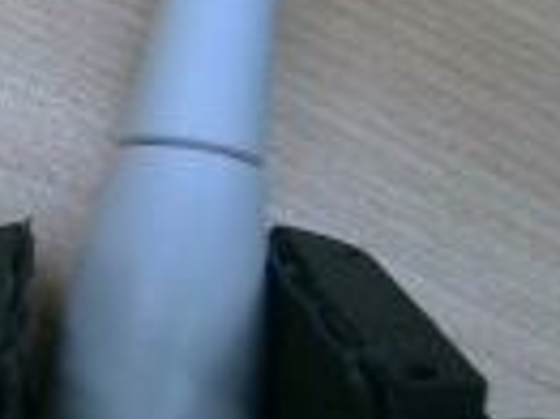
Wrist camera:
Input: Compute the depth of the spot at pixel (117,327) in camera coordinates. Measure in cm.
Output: 8.4 centimeters
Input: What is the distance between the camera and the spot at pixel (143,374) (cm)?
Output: 8.3 centimeters
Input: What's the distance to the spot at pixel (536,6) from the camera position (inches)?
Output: 4.9 inches
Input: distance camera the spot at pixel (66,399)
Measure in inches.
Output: 3.3 inches
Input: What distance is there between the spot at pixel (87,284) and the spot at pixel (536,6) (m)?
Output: 0.070 meters
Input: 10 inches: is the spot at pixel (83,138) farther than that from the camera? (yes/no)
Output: no
